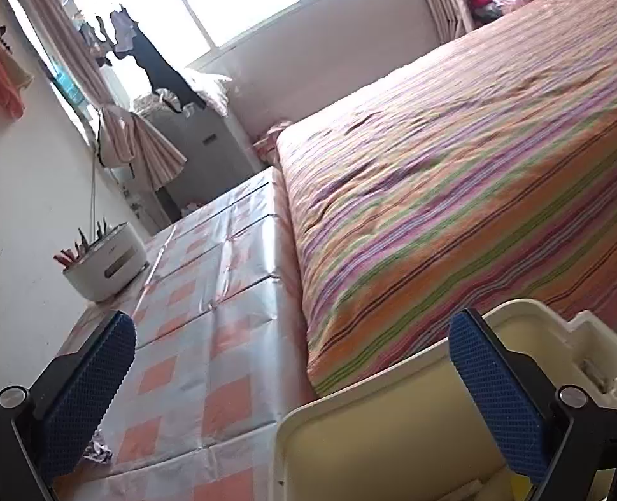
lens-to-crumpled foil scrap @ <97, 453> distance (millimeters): 341
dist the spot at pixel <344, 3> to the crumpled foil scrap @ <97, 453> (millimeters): 2906
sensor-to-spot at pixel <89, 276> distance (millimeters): 790
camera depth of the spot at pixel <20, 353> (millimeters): 786
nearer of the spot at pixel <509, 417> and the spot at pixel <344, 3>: spot at pixel <509, 417>
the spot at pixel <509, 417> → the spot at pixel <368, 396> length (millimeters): 199
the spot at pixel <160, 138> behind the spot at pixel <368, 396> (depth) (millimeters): 1563
